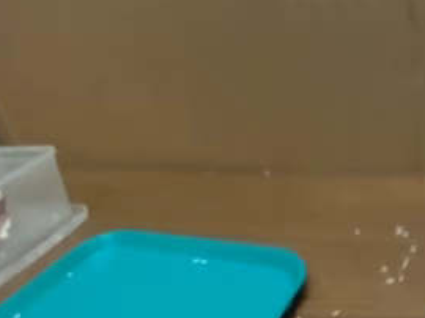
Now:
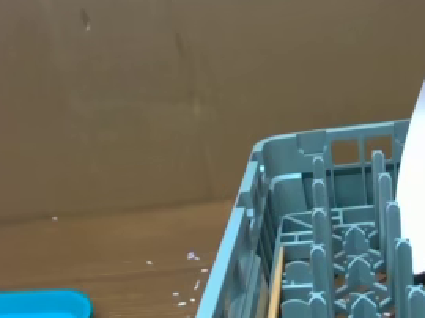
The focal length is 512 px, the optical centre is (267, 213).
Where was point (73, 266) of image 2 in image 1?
[285, 225]
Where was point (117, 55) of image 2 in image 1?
[346, 23]
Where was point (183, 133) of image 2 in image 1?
[402, 104]
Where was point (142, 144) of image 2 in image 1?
[359, 111]
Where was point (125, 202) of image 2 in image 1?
[333, 166]
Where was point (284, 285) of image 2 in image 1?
out of view
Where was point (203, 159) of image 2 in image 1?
[419, 132]
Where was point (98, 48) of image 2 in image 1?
[329, 14]
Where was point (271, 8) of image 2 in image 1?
out of view
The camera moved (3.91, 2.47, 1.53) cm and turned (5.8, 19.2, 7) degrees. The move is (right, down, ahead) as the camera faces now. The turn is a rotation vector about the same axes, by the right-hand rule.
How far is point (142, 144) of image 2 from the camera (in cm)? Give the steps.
Match in image 1: (359, 111)
Lens distortion: small
With the camera's turn undone = (359, 111) rotated by (-5.8, -19.2, -7) degrees = (176, 165)
Disparity in x = 176 − 142 = 34 px
Pixels from centre = 176 − 267 = -91 px
Depth = (focal length × move right − pixels from centre × move ahead) / disparity = (512 × 3.91 − (-91) × 1.53) / 34 = (2001.92 − (-139.23)) / 34 = 2141.15 / 34 = 63.0 cm
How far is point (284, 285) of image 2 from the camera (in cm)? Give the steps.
Match in image 1: out of view, so can't triangulate
Depth by eye ≈ 41.3 cm
